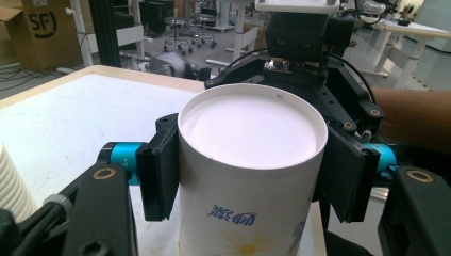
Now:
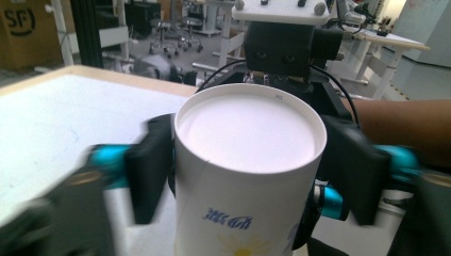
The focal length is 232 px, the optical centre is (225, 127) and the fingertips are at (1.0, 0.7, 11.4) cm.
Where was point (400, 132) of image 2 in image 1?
[420, 121]
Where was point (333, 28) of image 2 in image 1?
[347, 17]
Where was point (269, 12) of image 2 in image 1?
[287, 3]
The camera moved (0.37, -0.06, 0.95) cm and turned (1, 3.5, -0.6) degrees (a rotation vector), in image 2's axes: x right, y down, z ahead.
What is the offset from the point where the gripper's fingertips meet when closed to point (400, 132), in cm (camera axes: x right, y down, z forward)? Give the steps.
In image 1: (420, 121)
Lens distortion: small
Without the rotation = (420, 121) rotated by (-1, -3.5, 0.6) degrees = (397, 127)
Shift in y = 127 - 132 = -5 px, too small to triangulate
Estimated depth ≈ 25.7 cm
Right of the camera ≈ 19.6 cm
Down from the camera ≈ 0.6 cm
Offset = (right, down, depth) - fingertips = (19.6, 0.6, 25.7) - (1.0, 0.7, 11.4) = (18.6, -0.1, 14.3) cm
Between the fingers? no
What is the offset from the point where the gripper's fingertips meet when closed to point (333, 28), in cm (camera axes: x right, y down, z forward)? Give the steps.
In image 1: (347, 17)
Lens distortion: small
Without the rotation = (347, 17) rotated by (-1, -3.5, 0.6) degrees = (330, 26)
Shift in x = 330 - 333 = -3 px, too small to triangulate
Estimated depth ≈ 14.6 cm
Right of the camera = (x - centre x) * depth / focal length = (333 - 225) * 14.6 / 232 = 6.8 cm
Down from the camera = (y - centre y) * depth / focal length = (28 - 127) * 14.6 / 232 = -6.2 cm
Offset = (right, down, depth) - fingertips = (6.8, -6.2, 14.6) - (1.0, 0.7, 11.4) = (5.8, -6.9, 3.2) cm
Between the fingers? no
